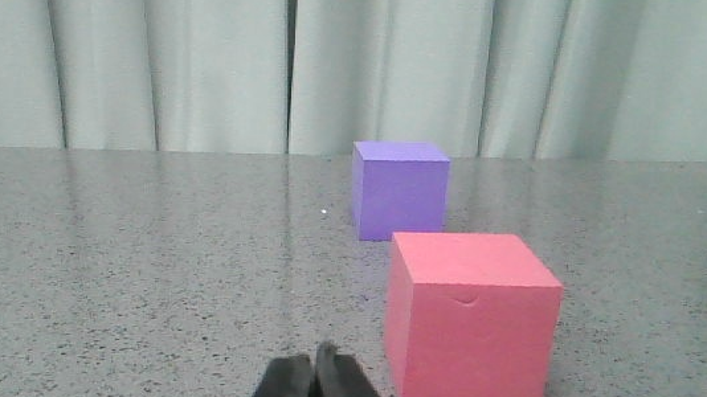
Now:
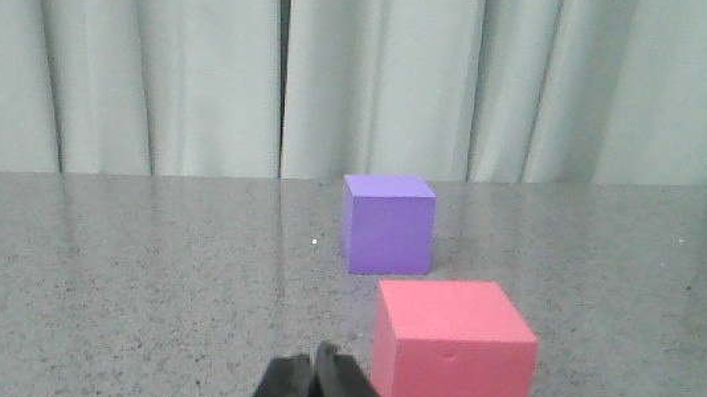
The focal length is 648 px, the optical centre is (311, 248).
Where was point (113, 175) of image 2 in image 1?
[118, 151]
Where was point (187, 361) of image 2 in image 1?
[194, 319]
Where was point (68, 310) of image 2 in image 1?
[71, 272]
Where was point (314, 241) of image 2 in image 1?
[323, 211]
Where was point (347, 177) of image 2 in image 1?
[357, 144]
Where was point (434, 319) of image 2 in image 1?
[453, 264]
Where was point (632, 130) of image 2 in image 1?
[647, 106]
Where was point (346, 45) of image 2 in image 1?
[355, 18]
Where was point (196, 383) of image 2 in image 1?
[203, 339]
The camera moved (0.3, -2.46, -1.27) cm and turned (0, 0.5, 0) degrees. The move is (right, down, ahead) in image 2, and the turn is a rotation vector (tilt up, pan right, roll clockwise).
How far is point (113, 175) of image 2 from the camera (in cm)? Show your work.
In image 1: (118, 151)
Lens distortion: small
With the camera's turn undone = (118, 151) rotated by (0, -0.5, 0) degrees = (112, 151)
Shift in y = 151 − 175 = -24 px
Pixels from centre = 151 − 248 = -97 px
Depth = (focal length × move down − pixels from centre × move ahead) / shift = (648 × (-2.46) − (-97) × (-1.27)) / (-24) = (-1594.08 − 123.19) / (-24) = -1717.27 / (-24) = 71.6 cm
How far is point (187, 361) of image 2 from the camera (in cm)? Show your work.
In image 1: (194, 319)
Lens distortion: small
With the camera's turn undone = (194, 319) rotated by (0, -0.5, 0) degrees = (188, 319)
Shift in y = 319 − 361 = -42 px
Pixels from centre = 319 − 248 = 71 px
Depth = (focal length × move down − pixels from centre × move ahead) / shift = (648 × (-2.46) − 71 × (-1.27)) / (-42) = (-1594.08 − (-90.17)) / (-42) = -1503.91 / (-42) = 35.8 cm
